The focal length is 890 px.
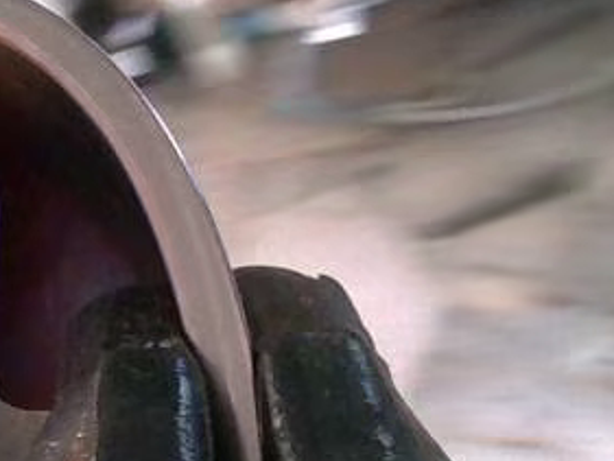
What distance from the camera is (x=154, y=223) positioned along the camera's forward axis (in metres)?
0.085

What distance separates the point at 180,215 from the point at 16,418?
0.037m

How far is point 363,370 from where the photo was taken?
0.235 ft

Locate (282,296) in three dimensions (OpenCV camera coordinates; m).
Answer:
(-0.002, 0.006, 0.082)

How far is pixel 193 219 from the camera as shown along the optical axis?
0.277 feet

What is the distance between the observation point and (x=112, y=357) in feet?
0.229

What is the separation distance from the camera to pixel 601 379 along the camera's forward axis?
959mm

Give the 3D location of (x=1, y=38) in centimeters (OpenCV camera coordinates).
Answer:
(-4.0, -2.6, 11.3)

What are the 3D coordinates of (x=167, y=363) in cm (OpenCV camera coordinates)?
(-1.1, 1.1, 6.9)

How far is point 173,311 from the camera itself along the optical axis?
0.078 m

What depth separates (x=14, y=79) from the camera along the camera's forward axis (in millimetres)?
114

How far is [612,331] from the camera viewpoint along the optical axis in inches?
38.95

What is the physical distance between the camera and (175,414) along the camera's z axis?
65 millimetres
